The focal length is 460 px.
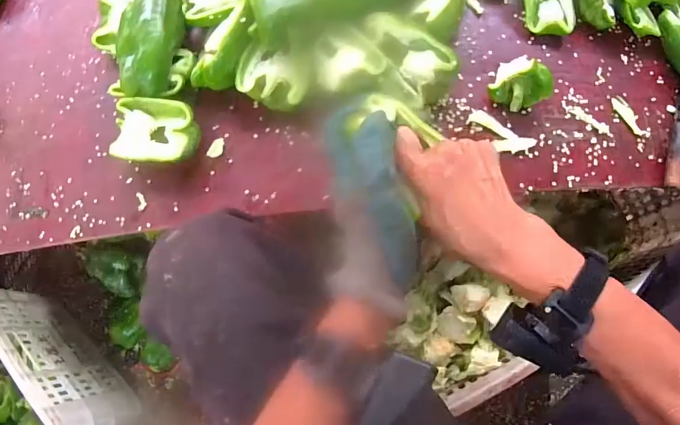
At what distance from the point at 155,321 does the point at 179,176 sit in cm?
18.4

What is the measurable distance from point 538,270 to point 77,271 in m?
0.879

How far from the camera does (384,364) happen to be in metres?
0.306

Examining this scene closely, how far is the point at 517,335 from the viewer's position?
1.039 feet

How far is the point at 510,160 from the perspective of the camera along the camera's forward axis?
0.446 meters

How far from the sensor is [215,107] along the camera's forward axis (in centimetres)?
48.8

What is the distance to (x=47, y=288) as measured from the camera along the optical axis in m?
0.833

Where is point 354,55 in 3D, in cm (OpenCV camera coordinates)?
(1.5, -16.7, 46.2)

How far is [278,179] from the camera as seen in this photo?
46.8cm

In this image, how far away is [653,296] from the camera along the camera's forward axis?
0.417m

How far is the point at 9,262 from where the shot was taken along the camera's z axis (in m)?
0.855

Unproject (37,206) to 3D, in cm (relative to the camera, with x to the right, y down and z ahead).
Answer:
(-38.3, -1.9, 48.8)

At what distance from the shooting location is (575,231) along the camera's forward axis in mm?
673

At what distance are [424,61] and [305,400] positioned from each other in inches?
12.89

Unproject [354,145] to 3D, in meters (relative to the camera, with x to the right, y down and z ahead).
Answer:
(0.010, -0.047, 0.318)
